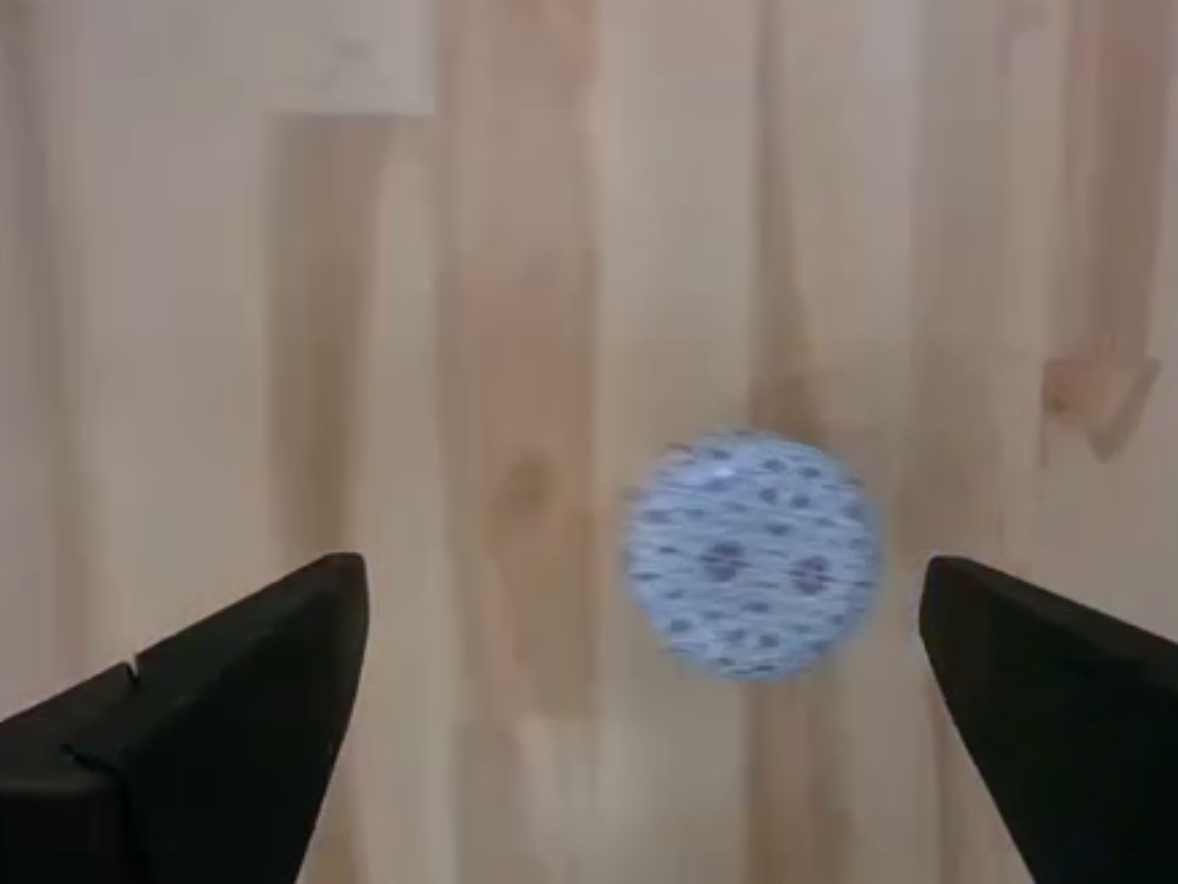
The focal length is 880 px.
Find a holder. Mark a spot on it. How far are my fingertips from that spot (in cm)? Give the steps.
Where the fingertips would meet: pixel (651, 591), depth ≈ 11.0 cm
Holder: pixel (750, 553), depth ≈ 21.9 cm
Ahead = object depth - fingertip depth = 21.9 - 11.0 = 10.9 cm
Right of the fingertips ≈ 3.5 cm
Down from the fingertips ≈ 1.0 cm
Straight-line distance = √(ahead² + right² + down²) = √(10.9² + 3.5² + 1.0²) = 11.5 cm
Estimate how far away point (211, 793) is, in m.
0.070
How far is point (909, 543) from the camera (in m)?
0.270
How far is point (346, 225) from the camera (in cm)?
23.2
